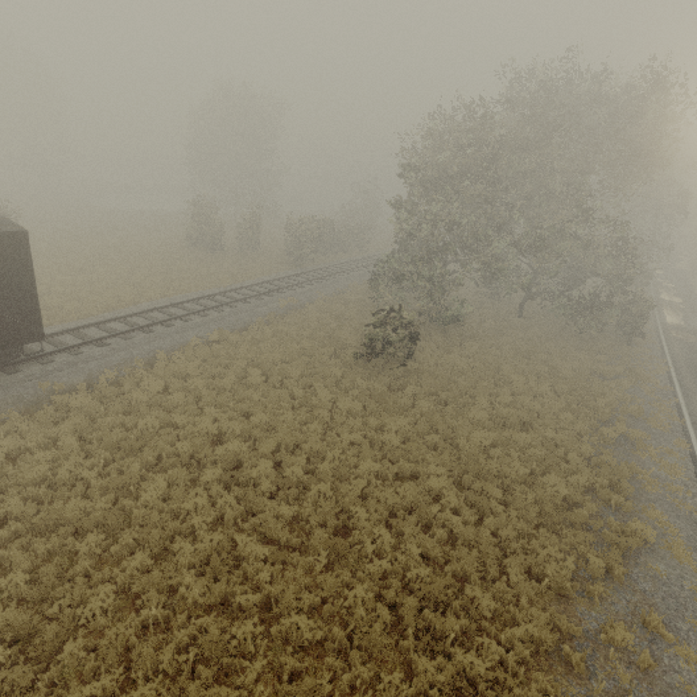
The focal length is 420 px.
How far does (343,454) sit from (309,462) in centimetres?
119

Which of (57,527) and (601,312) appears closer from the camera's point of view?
(57,527)

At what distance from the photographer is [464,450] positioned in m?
13.8

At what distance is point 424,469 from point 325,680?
6.43 meters

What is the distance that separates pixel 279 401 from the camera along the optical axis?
15.9m

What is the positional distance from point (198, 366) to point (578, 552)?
1455 centimetres

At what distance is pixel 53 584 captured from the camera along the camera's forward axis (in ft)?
27.9

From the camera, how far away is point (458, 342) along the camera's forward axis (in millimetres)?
23451

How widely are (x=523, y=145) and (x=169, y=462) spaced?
20545mm

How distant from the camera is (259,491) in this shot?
11.2 m

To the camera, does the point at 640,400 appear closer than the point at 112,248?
Yes

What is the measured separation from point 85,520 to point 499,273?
22329 millimetres

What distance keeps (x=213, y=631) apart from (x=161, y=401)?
9.22 metres

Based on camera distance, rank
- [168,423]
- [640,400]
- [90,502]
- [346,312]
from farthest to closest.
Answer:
[346,312] → [640,400] → [168,423] → [90,502]

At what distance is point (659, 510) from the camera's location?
12.7m

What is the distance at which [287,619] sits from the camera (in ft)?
26.7

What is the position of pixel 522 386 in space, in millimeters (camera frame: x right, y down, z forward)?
(7786, 1671, 18712)

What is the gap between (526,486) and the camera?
12.9m

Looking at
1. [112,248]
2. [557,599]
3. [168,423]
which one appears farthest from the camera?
[112,248]

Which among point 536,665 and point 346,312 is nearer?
point 536,665

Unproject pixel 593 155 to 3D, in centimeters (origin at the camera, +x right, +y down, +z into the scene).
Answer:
(1367, -1079, 2292)

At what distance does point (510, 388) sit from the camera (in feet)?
62.3
